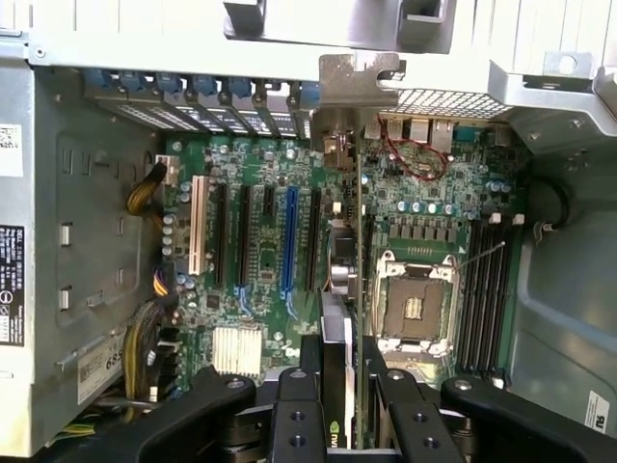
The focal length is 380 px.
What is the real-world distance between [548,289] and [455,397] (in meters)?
0.25

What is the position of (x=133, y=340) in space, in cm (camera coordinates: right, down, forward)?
(-12.1, 7.3, 26.2)

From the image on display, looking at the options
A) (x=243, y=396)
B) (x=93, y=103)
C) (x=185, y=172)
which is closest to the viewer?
(x=243, y=396)

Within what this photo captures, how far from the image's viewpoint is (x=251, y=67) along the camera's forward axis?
0.18 m

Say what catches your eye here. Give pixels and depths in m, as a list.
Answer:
- gpu (338, 318): 0.140 m
- square CPU socket (415, 308): 0.341 m

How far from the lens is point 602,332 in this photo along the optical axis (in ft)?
0.76

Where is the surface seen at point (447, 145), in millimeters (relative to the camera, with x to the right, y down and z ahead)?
(111, -72, 300)

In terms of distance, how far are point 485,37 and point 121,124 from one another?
12.53 inches

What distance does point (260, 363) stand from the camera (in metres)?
0.35

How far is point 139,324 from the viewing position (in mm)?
264

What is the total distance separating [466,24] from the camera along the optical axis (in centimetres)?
33.9

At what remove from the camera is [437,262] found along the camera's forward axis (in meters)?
0.34

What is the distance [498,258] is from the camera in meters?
0.33

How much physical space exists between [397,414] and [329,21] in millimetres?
342

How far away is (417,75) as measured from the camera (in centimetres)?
18.0

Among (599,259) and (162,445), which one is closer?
(162,445)

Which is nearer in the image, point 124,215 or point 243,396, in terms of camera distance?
point 243,396

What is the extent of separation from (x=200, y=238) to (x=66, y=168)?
12.7 cm
